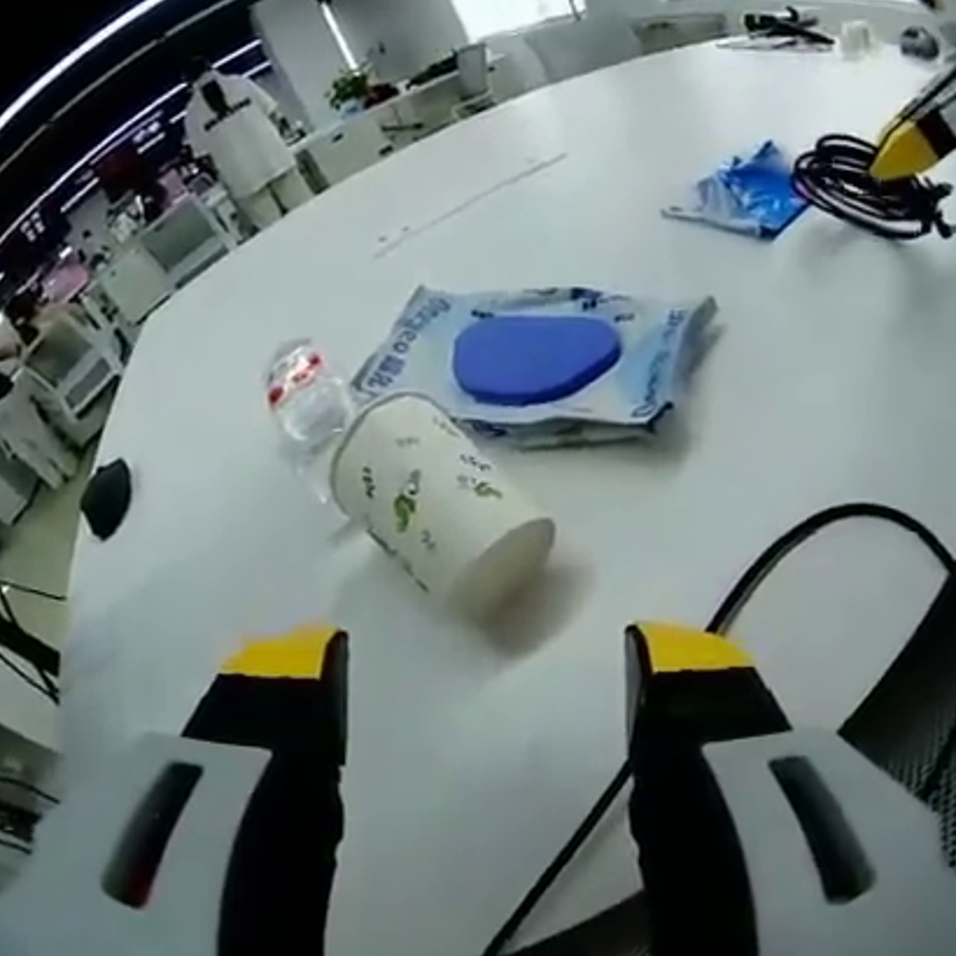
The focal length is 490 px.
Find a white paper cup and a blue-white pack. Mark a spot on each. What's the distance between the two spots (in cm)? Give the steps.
White paper cup: at (411, 479), depth: about 18.3 cm
Blue-white pack: at (665, 336), depth: about 25.5 cm
Gap across the image: about 14.3 cm
Depth gap = 25.5 - 18.3 = 7.2 cm
Total distance = sqrt(gap across the image^2 + depth gap^2) = sqrt(14.3^2 + 7.2^2) = 16.0 cm
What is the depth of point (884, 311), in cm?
22.4
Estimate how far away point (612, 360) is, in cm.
27.0
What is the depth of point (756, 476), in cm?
19.6
